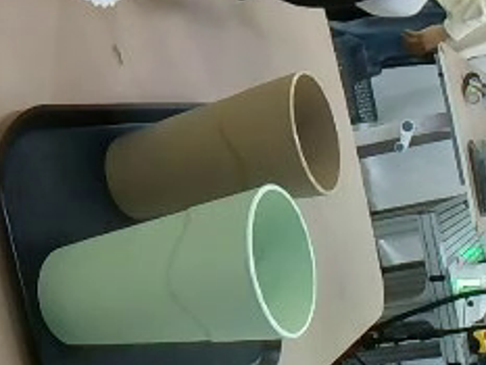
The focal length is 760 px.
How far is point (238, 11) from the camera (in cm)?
77.9
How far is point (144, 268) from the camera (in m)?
0.42
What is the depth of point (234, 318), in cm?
40.0
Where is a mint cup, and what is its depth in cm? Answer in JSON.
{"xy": [222, 270], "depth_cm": 39.1}
